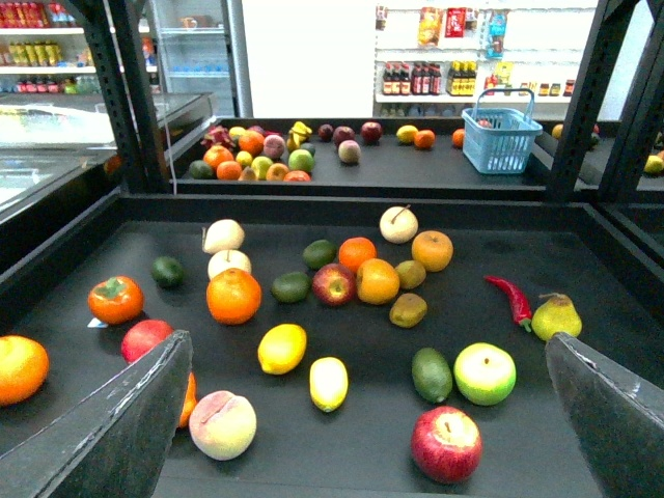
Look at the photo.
the lemon located at (282, 348) distance to camera:
621 mm
the surface at (598, 263) z-depth:
904 mm
the surface at (370, 127) ↔ the lemon located at (282, 348) distance:
1291 mm
